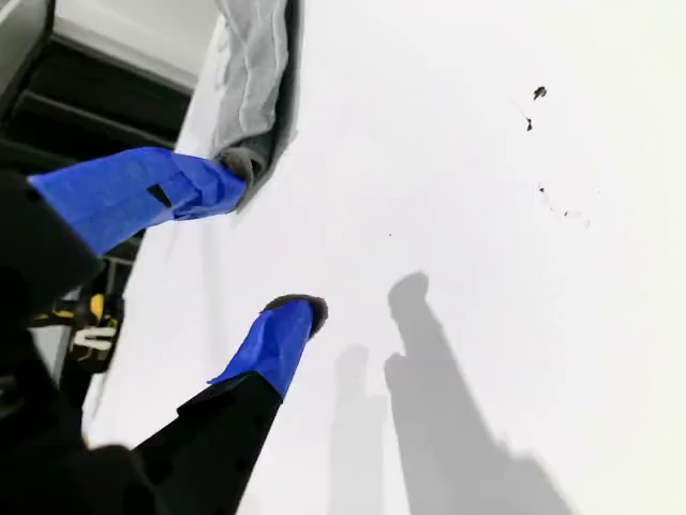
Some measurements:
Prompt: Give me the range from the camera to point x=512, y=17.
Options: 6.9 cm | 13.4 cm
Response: 13.4 cm

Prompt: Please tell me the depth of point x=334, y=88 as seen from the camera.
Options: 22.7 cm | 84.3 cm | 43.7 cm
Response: 22.7 cm

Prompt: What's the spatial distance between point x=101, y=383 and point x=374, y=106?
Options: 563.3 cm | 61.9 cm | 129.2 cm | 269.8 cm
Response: 61.9 cm

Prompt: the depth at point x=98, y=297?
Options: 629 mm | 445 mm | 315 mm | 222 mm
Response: 629 mm

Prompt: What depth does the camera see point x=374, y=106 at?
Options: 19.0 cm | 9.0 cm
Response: 19.0 cm

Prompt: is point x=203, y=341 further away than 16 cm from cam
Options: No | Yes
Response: Yes

